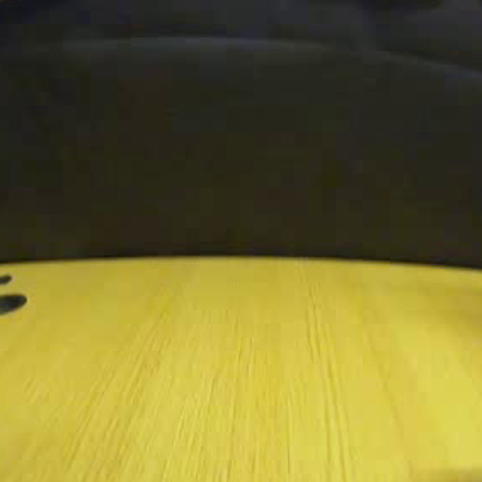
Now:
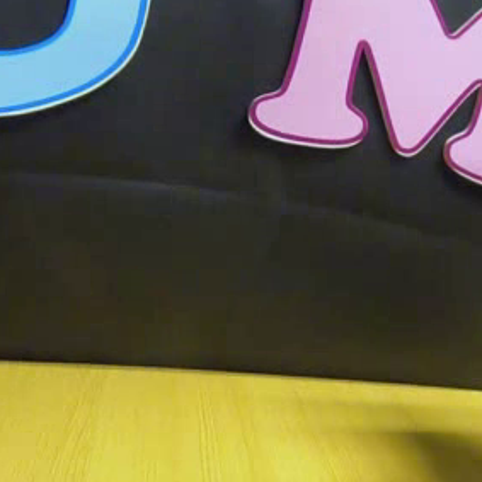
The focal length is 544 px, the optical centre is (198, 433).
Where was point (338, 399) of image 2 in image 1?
[473, 293]
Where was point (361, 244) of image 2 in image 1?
[479, 104]
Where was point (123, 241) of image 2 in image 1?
[201, 107]
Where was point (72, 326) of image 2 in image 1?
[154, 212]
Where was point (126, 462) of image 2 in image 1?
[217, 350]
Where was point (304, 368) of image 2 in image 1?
[430, 256]
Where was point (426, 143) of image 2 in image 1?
out of view
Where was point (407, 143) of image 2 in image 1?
out of view
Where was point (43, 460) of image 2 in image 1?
[113, 351]
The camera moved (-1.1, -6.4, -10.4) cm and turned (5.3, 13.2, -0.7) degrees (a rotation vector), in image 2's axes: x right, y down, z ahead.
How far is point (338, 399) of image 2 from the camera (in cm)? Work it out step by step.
Match in image 1: (473, 293)
Lens distortion: too large to triangulate
Estimated depth ≈ 66.3 cm
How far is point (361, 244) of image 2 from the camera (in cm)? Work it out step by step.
Match in image 1: (479, 104)
Lens distortion: too large to triangulate
Estimated depth ≈ 53.6 cm
